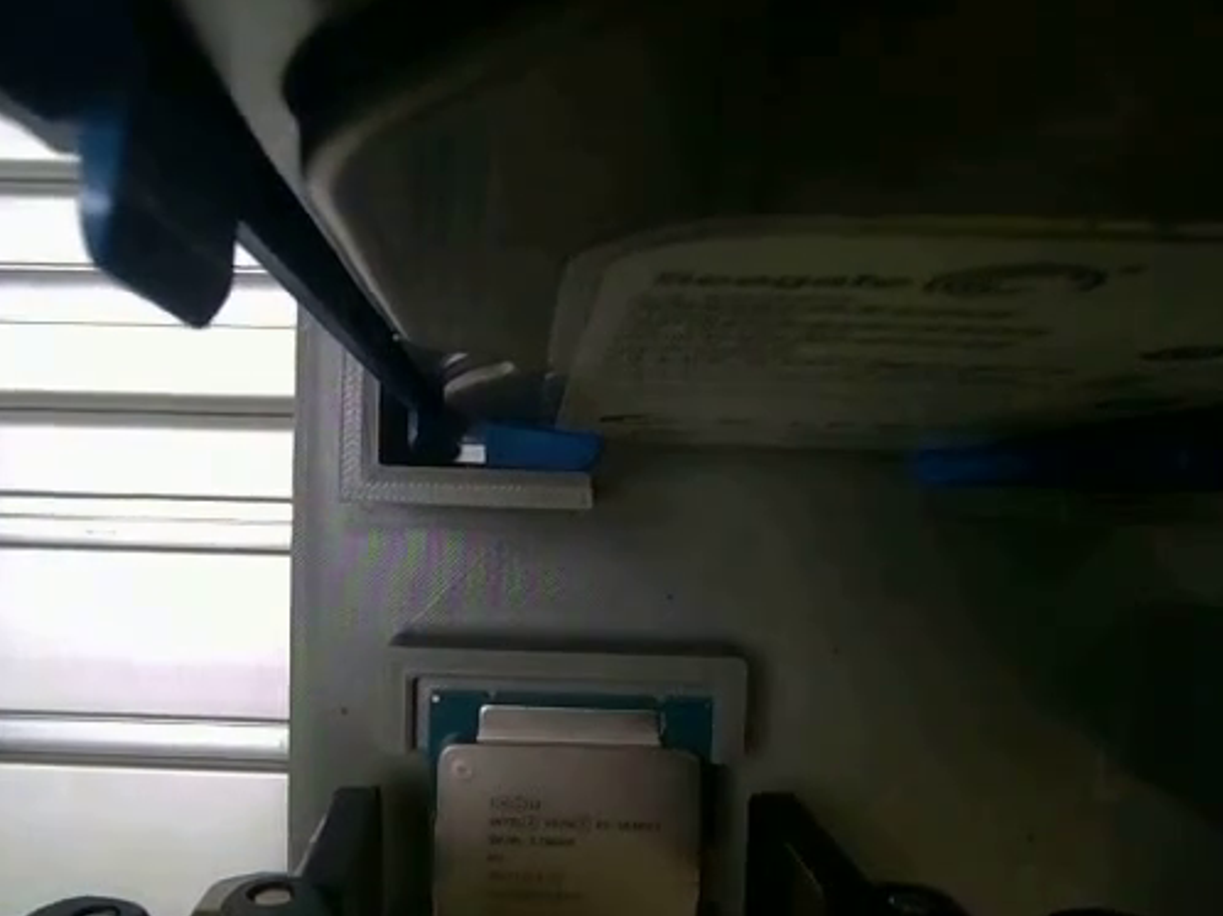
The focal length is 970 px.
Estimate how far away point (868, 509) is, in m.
0.159
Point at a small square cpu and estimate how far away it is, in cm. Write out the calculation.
Position in the image: (570, 804)
Endpoints: (434, 846), (699, 854)
Size in the image = √((699 − 434)² + (854 − 846)²) = 265 px
Actual size ≈ 4.2 cm
Distance = focal length × actual size / size in the image = 970 × 4.2 / 265 = 15.4 cm
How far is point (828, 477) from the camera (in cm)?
15.9
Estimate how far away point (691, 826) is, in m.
0.152
